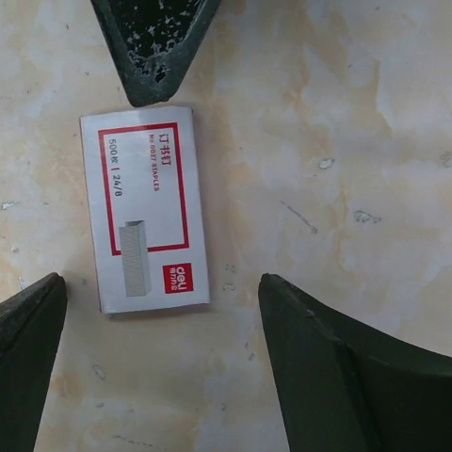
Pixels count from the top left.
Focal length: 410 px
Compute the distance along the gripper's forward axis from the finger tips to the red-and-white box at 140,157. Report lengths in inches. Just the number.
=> 1.1
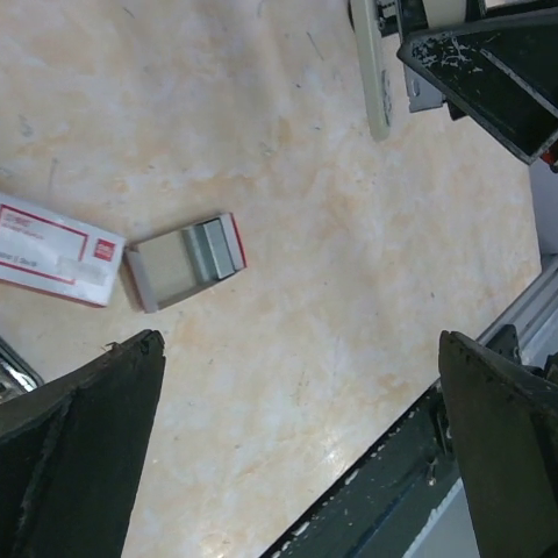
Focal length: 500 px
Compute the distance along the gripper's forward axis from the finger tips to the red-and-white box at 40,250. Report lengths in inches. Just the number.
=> 3.2
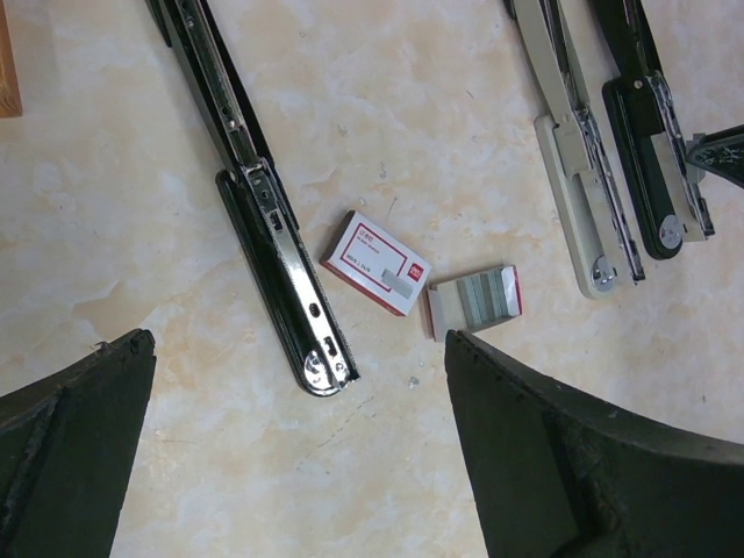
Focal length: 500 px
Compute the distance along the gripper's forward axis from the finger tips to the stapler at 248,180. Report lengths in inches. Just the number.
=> 5.3
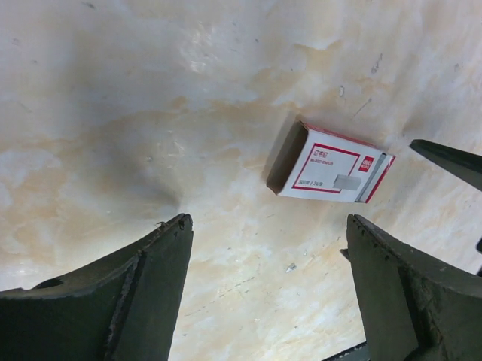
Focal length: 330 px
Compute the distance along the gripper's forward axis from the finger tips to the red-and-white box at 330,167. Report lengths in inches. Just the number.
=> 1.6
